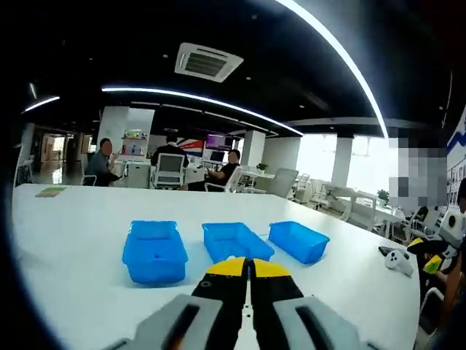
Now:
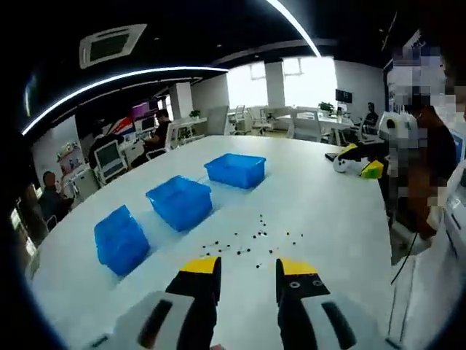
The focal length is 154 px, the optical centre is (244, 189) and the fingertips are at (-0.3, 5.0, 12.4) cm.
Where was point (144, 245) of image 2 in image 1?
[180, 273]
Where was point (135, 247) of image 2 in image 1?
[170, 270]
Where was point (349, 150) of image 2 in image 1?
[416, 244]
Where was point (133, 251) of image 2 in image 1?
[165, 271]
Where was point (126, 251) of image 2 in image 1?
[157, 266]
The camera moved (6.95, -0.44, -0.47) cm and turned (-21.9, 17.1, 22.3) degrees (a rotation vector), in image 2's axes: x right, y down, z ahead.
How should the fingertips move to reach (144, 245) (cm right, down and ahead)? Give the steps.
Match in image 1: (180, 273)
Lens distortion: too large to triangulate
Depth ≈ 25.4 cm
Right of the camera ≈ -20.8 cm
Down from the camera ≈ 11.6 cm
Offset = (right, down, depth) - fingertips = (-20.8, 11.6, 25.4) - (-0.3, 5.0, 12.4) = (-20.5, 6.6, 13.0) cm
Is that point where the fingertips would close? no
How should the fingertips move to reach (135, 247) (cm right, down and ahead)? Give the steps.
Match in image 1: (170, 270)
Lens distortion: too large to triangulate
Depth ≈ 23.6 cm
Right of the camera ≈ -21.9 cm
Down from the camera ≈ 11.7 cm
Offset = (right, down, depth) - fingertips = (-21.9, 11.7, 23.6) - (-0.3, 5.0, 12.4) = (-21.6, 6.7, 11.2) cm
Is that point where the fingertips would close? no
